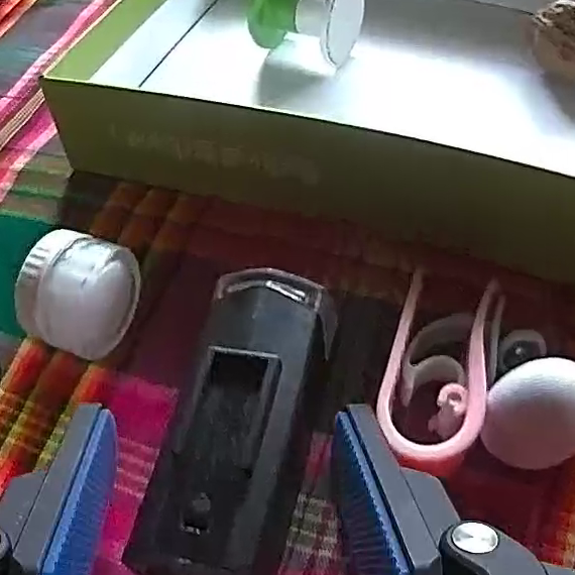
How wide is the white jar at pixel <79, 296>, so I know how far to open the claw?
0.028 metres
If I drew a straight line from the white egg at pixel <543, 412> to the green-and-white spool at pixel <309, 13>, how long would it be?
0.145 metres
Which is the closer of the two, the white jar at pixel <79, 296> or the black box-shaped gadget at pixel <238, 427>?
the black box-shaped gadget
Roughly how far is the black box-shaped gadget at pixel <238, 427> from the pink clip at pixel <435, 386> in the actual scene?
0.042 metres
